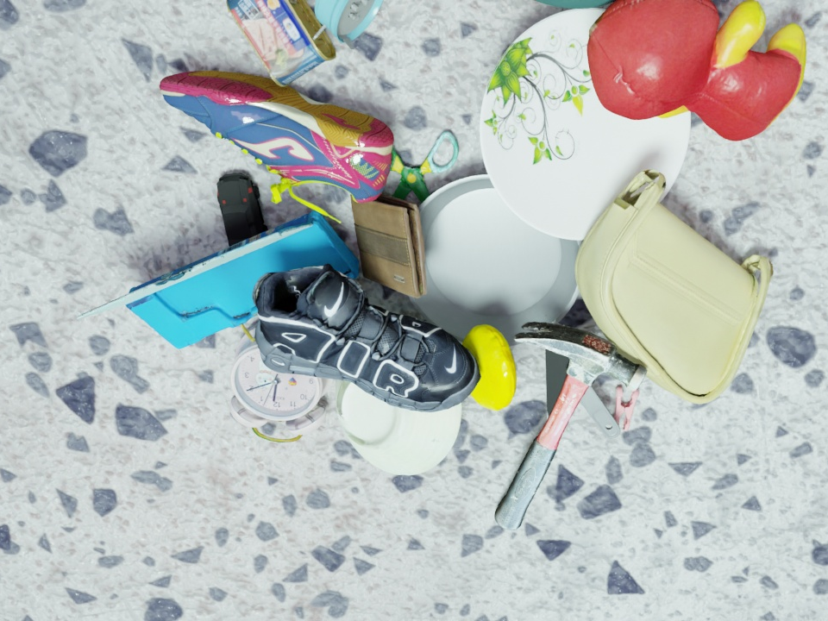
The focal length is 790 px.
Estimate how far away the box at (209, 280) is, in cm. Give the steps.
Endpoints: (80, 318), (324, 218)
True size: about 28.2 cm
Size in pixels = sqrt((324 - 80)^2 + (318 - 218)^2) = 264 px
Depth = focal length * true size / size in pixels = 790 * 28.2 / 264 = 84.4 cm
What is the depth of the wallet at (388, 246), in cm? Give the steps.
Endpoints: (383, 195), (397, 292)
True size: about 10.4 cm
Size in pixels = sqrt((397 - 383)^2 + (292 - 195)^2) = 98 px
Depth = focal length * true size / size in pixels = 790 * 10.4 / 98 = 83.8 cm
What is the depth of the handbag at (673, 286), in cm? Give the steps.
Endpoints: (590, 229), (745, 351)
True size: about 21.3 cm
Size in pixels = sqrt((745 - 590)^2 + (351 - 229)^2) = 197 px
Depth = focal length * true size / size in pixels = 790 * 21.3 / 197 = 85.4 cm
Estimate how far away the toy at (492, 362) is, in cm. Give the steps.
Endpoints: (484, 324), (497, 410)
True size: about 9.5 cm
Size in pixels = sqrt((497 - 484)^2 + (410 - 324)^2) = 87 px
Depth = focal length * true size / size in pixels = 790 * 9.5 / 87 = 86.3 cm
